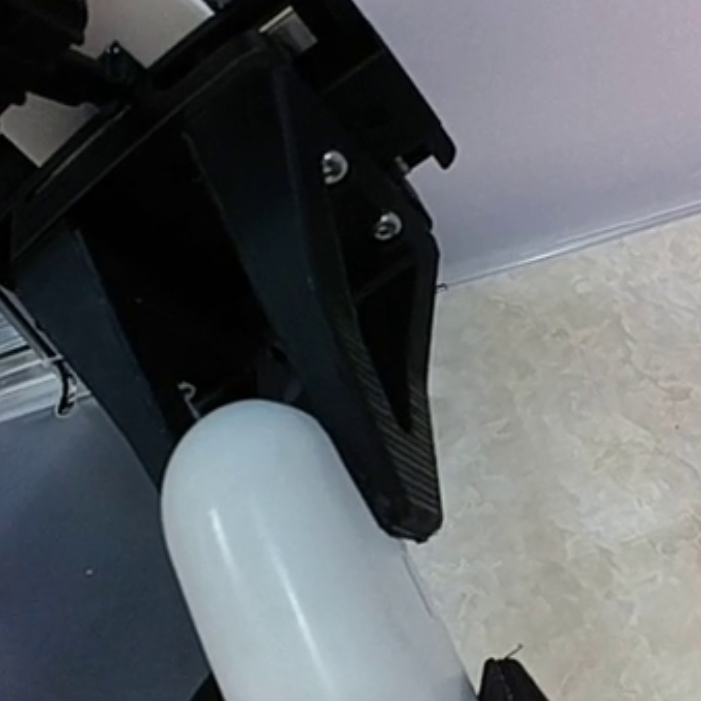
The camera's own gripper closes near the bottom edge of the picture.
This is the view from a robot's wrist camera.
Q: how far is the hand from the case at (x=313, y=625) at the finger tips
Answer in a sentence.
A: The case at (x=313, y=625) is located 3.0cm from the end effector's fingertips.
